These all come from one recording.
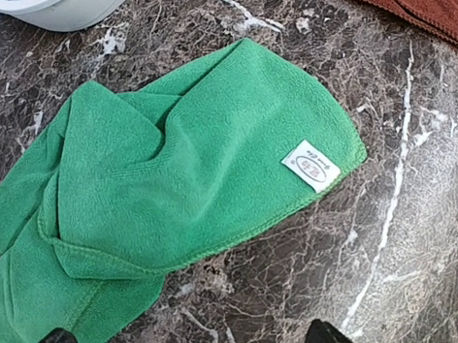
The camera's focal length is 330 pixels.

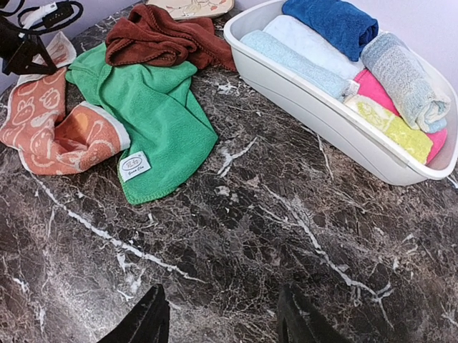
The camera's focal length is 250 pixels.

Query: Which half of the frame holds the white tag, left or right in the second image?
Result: Left
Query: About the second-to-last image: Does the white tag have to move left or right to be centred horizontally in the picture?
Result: Left
